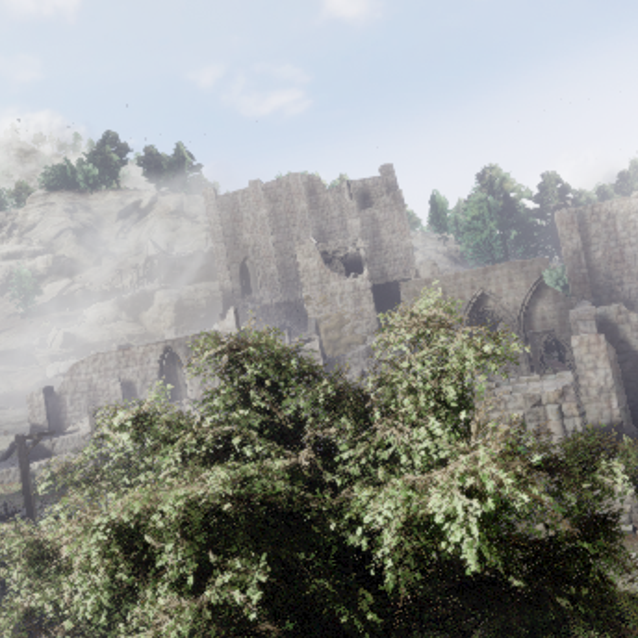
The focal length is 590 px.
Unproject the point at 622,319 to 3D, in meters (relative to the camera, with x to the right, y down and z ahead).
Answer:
(14.93, -0.08, 28.16)

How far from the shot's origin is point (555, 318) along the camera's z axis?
38819mm

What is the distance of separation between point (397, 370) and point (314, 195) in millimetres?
54365

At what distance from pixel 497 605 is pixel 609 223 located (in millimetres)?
34113

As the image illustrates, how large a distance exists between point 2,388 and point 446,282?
5443 centimetres

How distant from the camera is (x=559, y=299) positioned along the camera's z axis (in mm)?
38621

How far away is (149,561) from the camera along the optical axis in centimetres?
754

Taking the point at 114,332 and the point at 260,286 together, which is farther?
the point at 114,332

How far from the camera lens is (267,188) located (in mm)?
62030

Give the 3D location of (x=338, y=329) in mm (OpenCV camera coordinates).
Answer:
(1929, 577, 52265)

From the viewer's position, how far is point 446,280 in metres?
40.6

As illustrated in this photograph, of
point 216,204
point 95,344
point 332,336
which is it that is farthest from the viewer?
point 95,344

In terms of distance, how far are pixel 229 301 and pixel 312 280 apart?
13.5 metres

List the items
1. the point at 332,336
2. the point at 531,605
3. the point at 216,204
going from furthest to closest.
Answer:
the point at 216,204 > the point at 332,336 > the point at 531,605

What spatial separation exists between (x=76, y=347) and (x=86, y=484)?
72.5m

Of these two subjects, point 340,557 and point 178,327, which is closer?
point 340,557

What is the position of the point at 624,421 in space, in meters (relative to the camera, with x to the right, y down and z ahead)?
(12.51, 4.07, 23.83)

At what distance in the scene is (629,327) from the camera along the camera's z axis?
28.0 meters

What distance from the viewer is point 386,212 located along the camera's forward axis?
6094cm

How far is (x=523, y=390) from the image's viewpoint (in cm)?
2091

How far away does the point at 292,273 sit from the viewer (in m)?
62.2

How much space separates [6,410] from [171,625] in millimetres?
64792
